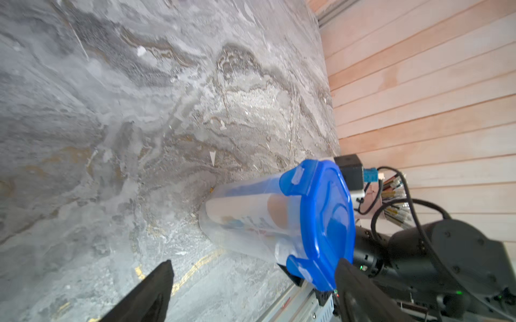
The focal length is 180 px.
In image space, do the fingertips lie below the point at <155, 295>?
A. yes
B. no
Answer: B. no
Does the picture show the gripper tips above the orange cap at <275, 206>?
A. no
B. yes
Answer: A. no
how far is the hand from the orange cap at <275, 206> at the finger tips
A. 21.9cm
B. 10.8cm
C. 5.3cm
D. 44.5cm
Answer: C. 5.3cm
